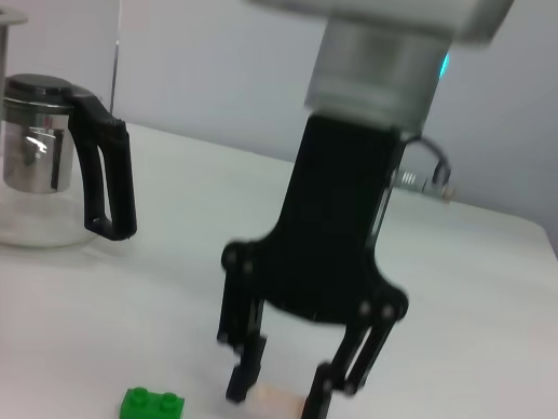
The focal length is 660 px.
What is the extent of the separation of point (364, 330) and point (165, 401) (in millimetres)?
113

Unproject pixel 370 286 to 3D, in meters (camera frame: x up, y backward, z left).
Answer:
(-0.035, -0.298, -0.041)

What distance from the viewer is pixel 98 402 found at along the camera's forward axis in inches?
13.75

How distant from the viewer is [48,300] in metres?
0.44

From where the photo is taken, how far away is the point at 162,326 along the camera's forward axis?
43.1 cm

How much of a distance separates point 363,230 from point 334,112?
2.11 inches

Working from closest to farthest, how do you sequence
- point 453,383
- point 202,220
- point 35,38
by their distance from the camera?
point 453,383
point 202,220
point 35,38

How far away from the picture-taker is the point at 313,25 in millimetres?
841

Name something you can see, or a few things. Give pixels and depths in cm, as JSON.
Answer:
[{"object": "pale block", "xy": [276, 403], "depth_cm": 35.6}]

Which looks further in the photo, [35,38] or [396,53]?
[35,38]

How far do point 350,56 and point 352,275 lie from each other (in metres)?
0.10

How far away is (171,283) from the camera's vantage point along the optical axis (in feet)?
1.61

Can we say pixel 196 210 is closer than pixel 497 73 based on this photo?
Yes

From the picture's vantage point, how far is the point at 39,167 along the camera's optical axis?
489 mm

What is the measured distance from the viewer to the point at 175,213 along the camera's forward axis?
0.63 m

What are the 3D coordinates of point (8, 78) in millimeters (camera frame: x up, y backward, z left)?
(96, -474, 197)

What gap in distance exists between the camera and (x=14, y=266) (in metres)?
0.47

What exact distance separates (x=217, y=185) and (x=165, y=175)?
2.33 inches
